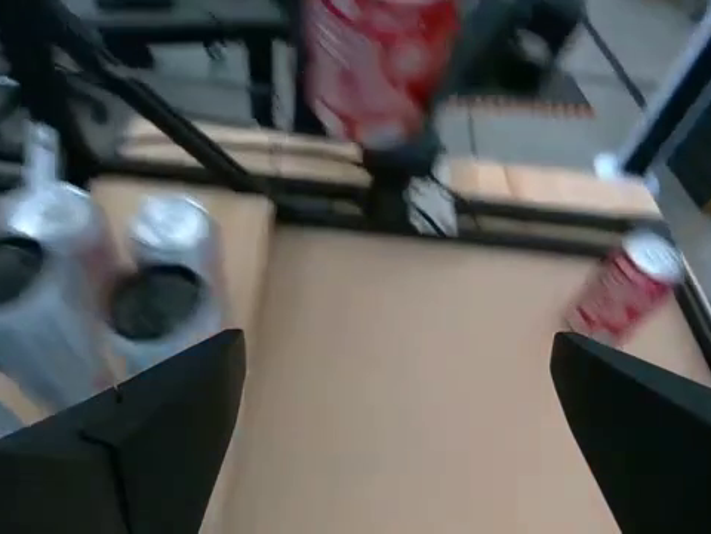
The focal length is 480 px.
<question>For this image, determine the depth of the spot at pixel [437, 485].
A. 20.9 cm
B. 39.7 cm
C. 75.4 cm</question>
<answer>B. 39.7 cm</answer>
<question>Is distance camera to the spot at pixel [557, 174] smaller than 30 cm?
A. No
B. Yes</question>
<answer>A. No</answer>
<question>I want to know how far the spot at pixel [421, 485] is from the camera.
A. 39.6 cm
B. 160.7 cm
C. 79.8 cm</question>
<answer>A. 39.6 cm</answer>
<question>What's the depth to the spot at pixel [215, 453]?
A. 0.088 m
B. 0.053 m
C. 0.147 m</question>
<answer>A. 0.088 m</answer>
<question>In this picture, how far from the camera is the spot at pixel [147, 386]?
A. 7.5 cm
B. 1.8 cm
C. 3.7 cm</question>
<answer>A. 7.5 cm</answer>
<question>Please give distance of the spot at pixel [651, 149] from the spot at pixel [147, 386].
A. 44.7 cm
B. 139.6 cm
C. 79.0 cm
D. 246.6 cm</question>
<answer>D. 246.6 cm</answer>
